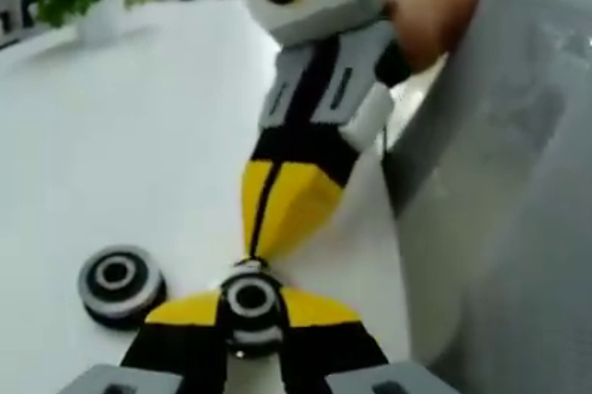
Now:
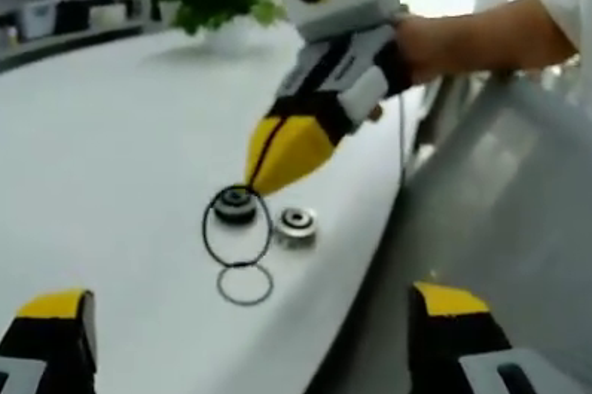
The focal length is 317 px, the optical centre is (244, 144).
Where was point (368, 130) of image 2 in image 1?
hidden
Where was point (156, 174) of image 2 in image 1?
[0, 240]
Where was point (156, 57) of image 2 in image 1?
[27, 62]
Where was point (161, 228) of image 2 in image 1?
[16, 353]
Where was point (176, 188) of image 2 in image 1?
[28, 261]
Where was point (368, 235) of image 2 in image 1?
[380, 271]
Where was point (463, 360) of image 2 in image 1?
on the gripper
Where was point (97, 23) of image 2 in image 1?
out of view
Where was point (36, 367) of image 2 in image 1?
on the gripper
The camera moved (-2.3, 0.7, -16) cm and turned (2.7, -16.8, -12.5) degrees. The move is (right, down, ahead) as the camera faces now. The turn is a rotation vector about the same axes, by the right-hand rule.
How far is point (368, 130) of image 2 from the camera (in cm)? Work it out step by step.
Match in image 1: hidden, so can't triangulate
Depth by eye: about 50.1 cm
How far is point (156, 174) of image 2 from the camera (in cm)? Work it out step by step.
Match in image 1: (0, 240)
Lens distortion: too large to triangulate
Depth by eye: about 36.9 cm
